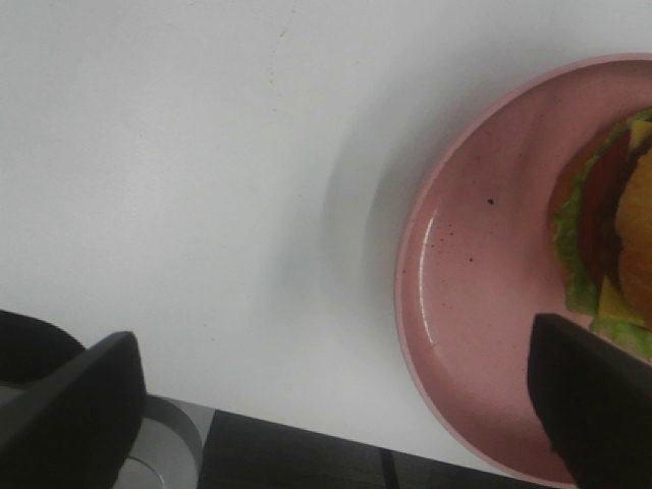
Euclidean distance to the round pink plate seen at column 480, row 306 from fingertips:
6 in
